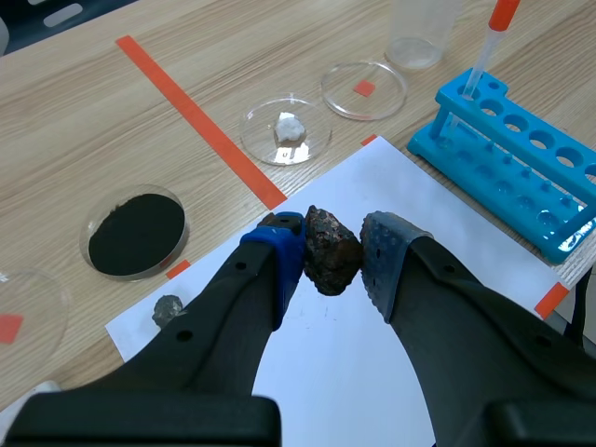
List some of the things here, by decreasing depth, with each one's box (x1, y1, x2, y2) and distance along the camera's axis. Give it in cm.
petri dish: [321, 61, 407, 121], 39.3 cm
test tube: [386, 0, 462, 69], 37.6 cm
petri dish: [240, 94, 332, 166], 36.1 cm
white chunk: [275, 113, 305, 142], 35.0 cm
blue test tube rack: [408, 70, 596, 264], 31.6 cm
petri dish: [79, 184, 189, 281], 30.6 cm
black powder: [88, 194, 184, 276], 30.6 cm
petri dish: [0, 269, 68, 389], 27.9 cm
small gray rock: [152, 295, 183, 329], 26.0 cm
white paper sheet: [106, 138, 559, 447], 25.3 cm

